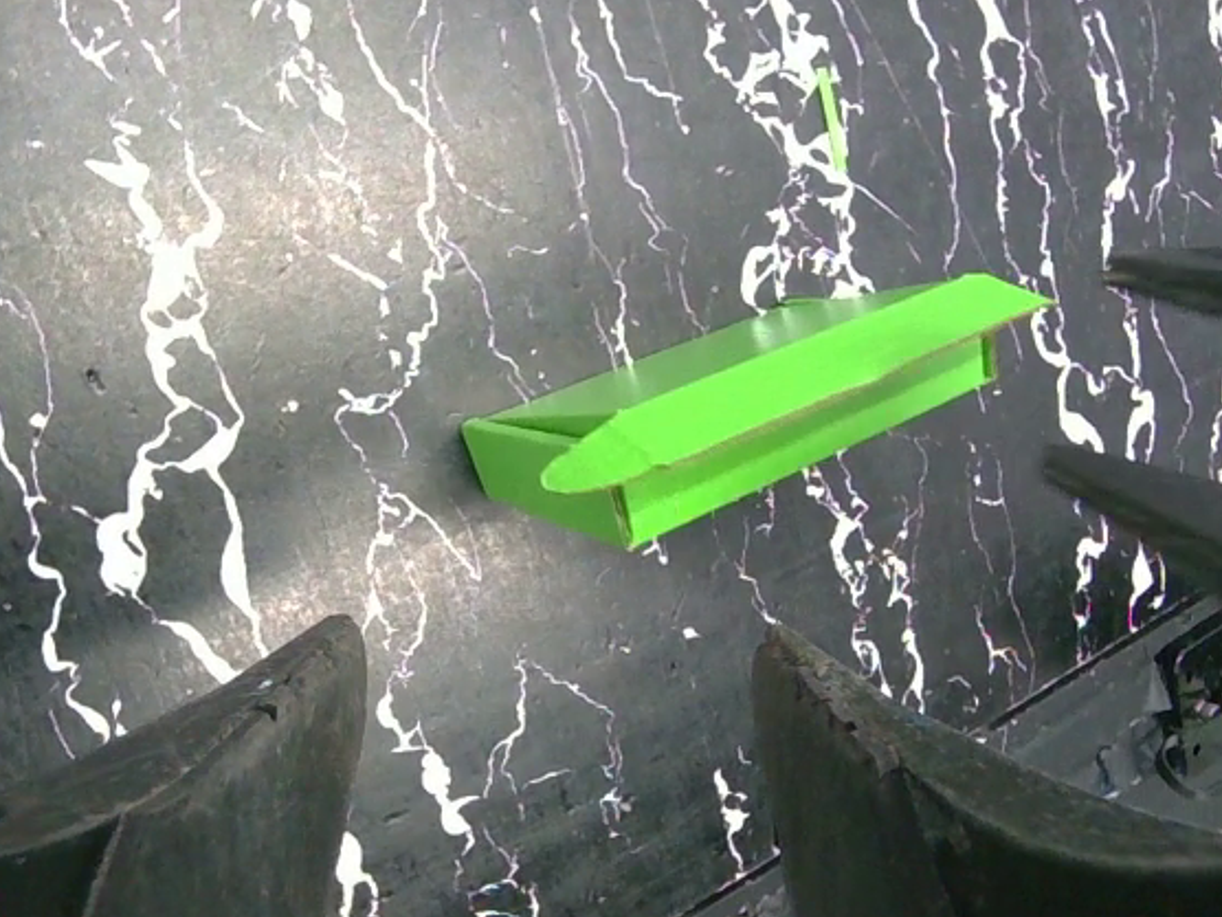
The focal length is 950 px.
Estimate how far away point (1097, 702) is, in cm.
43.8
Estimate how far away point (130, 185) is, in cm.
23.4
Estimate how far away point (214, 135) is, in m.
0.241
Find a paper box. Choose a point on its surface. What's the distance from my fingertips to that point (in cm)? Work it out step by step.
Where the fingertips would meet: pixel (554, 619), depth ≈ 14.9 cm
Paper box: pixel (667, 436), depth ≈ 20.3 cm
Ahead = object depth − fingertip depth = 20.3 − 14.9 = 5.4 cm
Right of the fingertips ≈ 2.3 cm
Down from the fingertips ≈ -3.2 cm
Total distance = √(ahead² + right² + down²) = √(5.4² + 2.3² + (-3.2)²) = 6.7 cm
